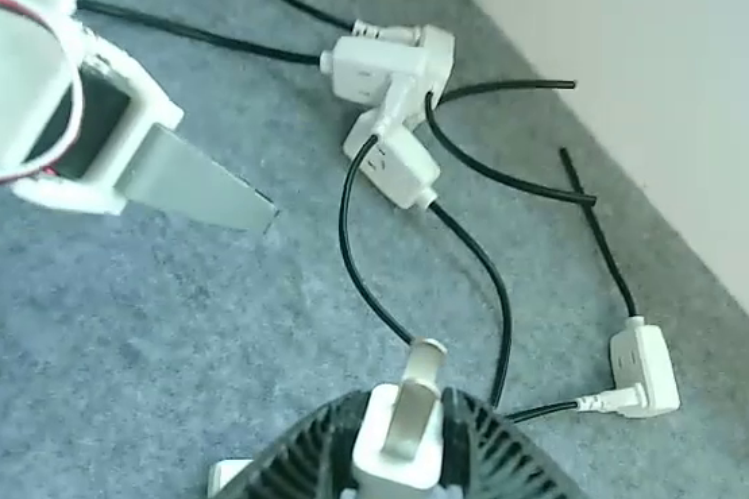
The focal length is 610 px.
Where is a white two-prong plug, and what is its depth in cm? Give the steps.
Location: (397, 447)
Edges: (401, 458), (431, 341)
Size in the image = sqrt((431 - 401)^2 + (458 - 341)^2) = 121 px
Actual size: about 2.3 cm
Distance from the camera = focal length * actual size / size in the image = 610 * 2.3 / 121 = 11.6 cm
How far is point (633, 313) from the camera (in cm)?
36.6
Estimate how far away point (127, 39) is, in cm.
29.4
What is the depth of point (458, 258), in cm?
33.8
